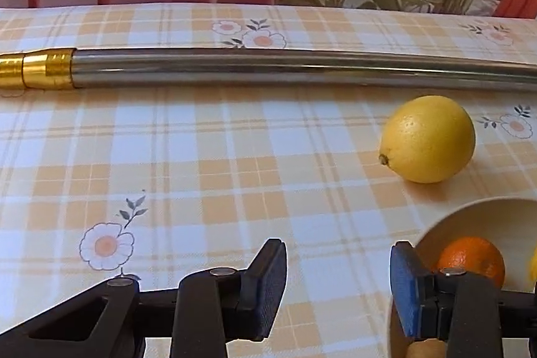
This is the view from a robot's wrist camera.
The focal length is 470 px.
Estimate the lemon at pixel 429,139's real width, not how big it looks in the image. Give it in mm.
I'd say 56 mm.

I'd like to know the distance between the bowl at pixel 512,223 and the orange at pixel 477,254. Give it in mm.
It's about 57 mm.

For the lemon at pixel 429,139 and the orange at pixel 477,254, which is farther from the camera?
The lemon is farther.

